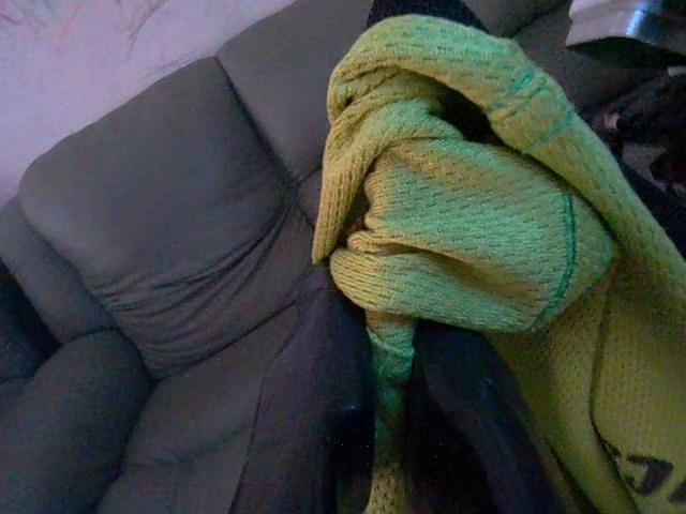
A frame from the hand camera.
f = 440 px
the surface at (182, 67) distance from lens: 38.6 inches
front-most of the surface at (411, 241), the surface at (668, 420): the surface at (411, 241)
the surface at (420, 327) z-depth: 2.6 inches
